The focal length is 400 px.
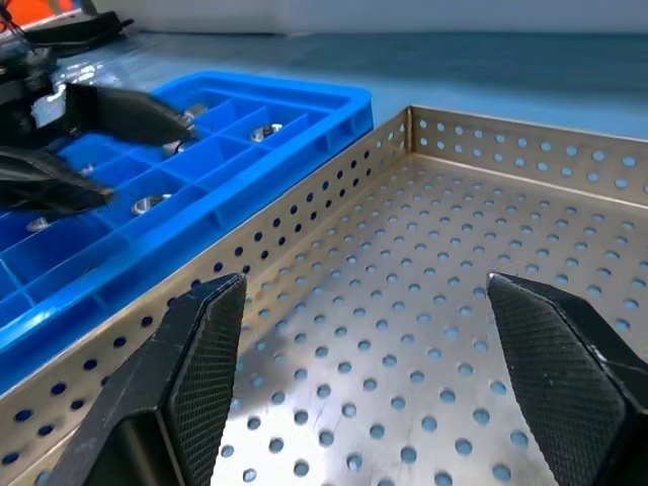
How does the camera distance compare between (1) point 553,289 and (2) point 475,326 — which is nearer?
(1) point 553,289

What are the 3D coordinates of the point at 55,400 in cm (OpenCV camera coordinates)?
(-11.4, 6.7, 17.0)

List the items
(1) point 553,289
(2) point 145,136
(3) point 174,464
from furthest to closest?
(2) point 145,136 > (1) point 553,289 > (3) point 174,464

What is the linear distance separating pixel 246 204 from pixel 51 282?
11.3 cm

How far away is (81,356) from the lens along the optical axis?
0.172 m

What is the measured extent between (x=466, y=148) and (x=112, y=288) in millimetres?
244

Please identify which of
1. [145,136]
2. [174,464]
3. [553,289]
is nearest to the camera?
[174,464]

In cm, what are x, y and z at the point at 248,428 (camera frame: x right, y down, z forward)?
(-3.0, 7.9, 17.1)

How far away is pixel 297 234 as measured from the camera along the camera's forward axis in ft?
0.827

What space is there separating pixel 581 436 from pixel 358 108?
9.54 inches

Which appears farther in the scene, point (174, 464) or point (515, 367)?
point (515, 367)

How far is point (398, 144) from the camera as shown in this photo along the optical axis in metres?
0.307

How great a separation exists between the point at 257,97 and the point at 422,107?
158mm

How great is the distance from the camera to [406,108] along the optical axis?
30.0 centimetres

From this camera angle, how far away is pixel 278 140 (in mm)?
302

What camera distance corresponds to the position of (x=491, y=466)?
14.4cm

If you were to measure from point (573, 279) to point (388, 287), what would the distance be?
3.62 inches

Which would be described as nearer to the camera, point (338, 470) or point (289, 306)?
point (338, 470)

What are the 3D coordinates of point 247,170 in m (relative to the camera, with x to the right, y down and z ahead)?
(-0.041, -0.043, 0.229)

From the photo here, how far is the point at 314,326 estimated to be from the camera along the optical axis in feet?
0.673

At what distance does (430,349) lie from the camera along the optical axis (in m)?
0.183

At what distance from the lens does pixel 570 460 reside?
2.65 inches

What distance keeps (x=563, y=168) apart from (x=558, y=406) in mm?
224
